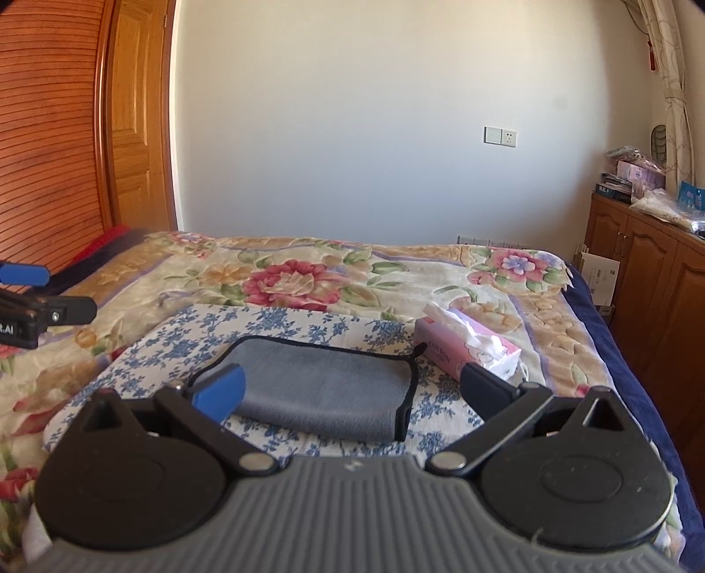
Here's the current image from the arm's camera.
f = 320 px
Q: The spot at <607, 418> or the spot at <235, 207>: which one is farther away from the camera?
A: the spot at <235, 207>
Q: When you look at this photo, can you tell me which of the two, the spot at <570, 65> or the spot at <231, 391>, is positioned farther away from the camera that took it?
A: the spot at <570, 65>
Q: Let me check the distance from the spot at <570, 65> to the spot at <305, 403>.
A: roughly 193.4 cm
